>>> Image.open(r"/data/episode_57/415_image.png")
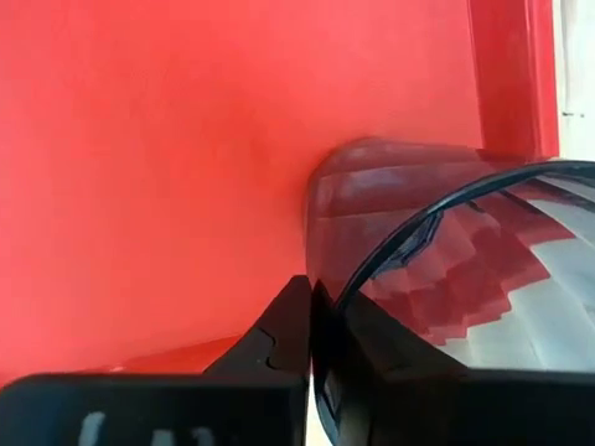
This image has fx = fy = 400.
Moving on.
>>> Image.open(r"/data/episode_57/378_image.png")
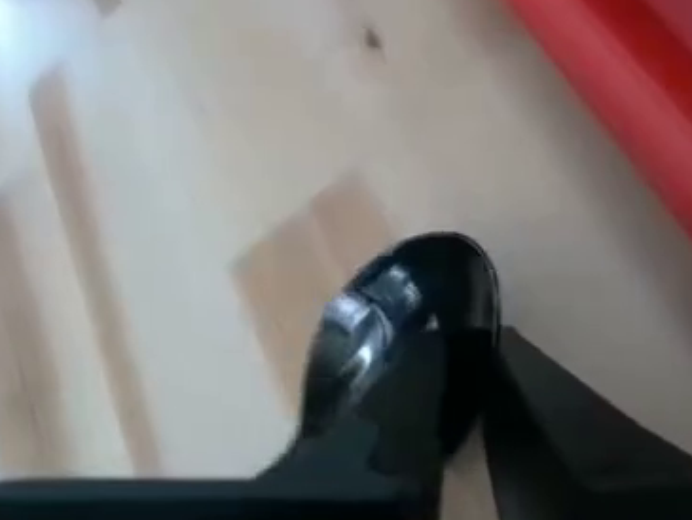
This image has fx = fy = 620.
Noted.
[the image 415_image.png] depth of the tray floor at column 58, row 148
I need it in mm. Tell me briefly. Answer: 169 millimetres or so.
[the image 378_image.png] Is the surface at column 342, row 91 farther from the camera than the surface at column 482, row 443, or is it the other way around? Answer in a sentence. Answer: The surface at column 342, row 91 is more distant.
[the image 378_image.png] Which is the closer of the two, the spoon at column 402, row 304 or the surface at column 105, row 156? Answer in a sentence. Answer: The spoon at column 402, row 304 is in front.
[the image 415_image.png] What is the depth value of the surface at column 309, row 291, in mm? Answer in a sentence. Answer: Its depth is about 92 millimetres.
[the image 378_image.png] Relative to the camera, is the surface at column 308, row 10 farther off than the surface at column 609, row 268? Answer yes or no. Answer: Yes
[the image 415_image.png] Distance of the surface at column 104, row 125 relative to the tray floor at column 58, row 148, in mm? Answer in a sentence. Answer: My estimate is 24 millimetres.
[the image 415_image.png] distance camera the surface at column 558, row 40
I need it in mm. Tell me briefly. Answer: Estimated at 174 millimetres.
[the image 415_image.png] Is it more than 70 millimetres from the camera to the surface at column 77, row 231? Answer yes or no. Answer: Yes
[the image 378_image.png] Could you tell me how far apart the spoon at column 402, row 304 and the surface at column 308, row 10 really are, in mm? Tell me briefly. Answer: Best guess: 88 millimetres.
